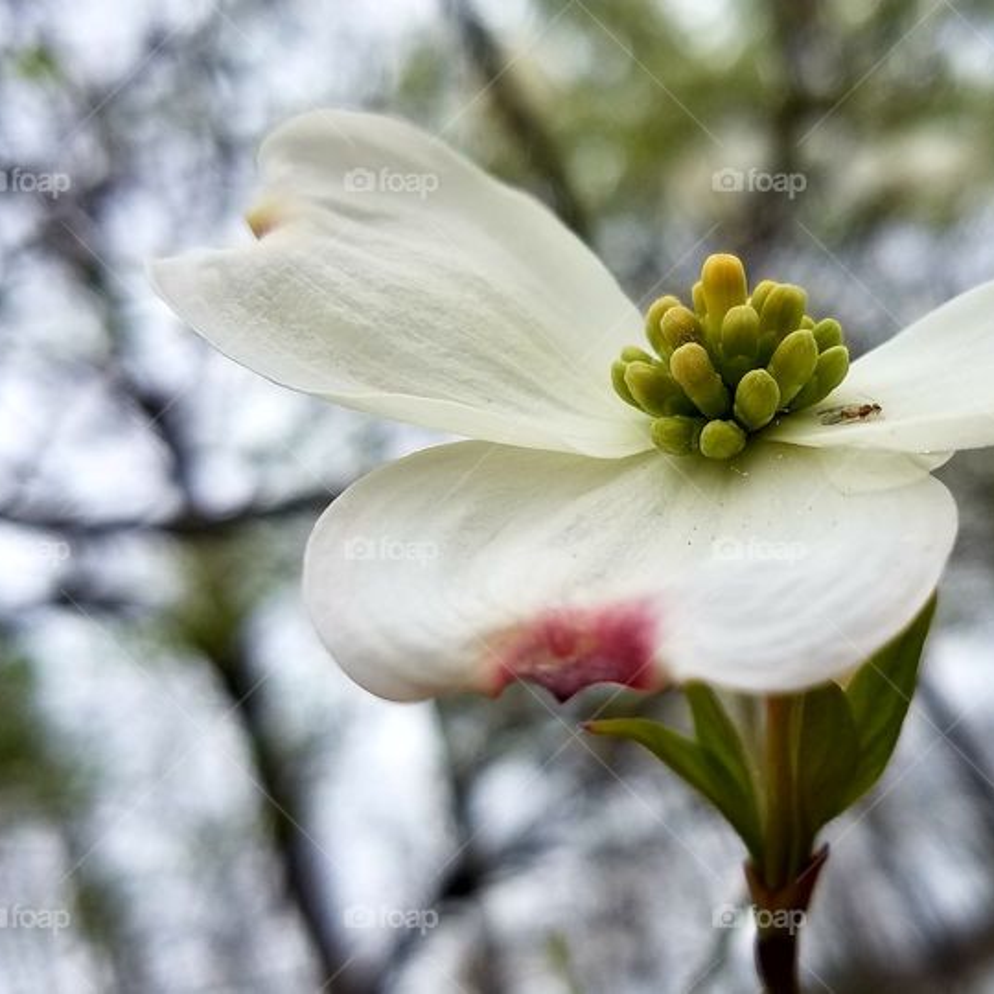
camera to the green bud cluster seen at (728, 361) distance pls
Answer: roughly 12 cm
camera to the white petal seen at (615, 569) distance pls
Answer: roughly 9 cm
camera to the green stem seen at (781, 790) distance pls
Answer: roughly 10 cm
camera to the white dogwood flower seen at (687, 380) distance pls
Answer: roughly 11 cm
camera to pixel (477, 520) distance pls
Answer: roughly 10 cm
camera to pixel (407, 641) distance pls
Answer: roughly 8 cm
